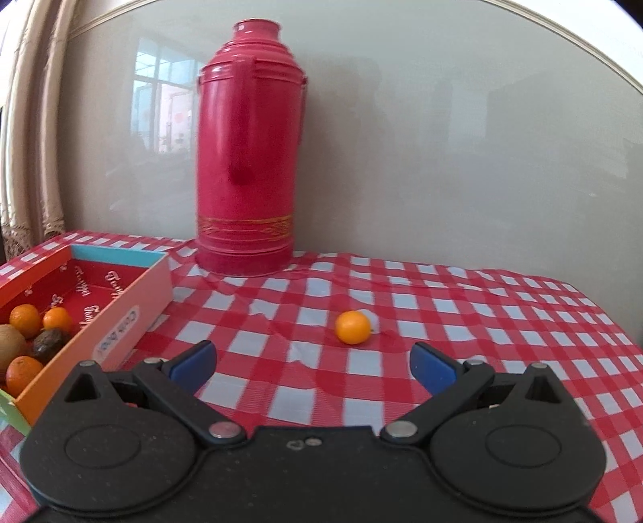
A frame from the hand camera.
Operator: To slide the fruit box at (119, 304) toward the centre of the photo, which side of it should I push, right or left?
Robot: left
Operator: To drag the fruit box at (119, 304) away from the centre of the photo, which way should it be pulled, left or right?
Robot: left
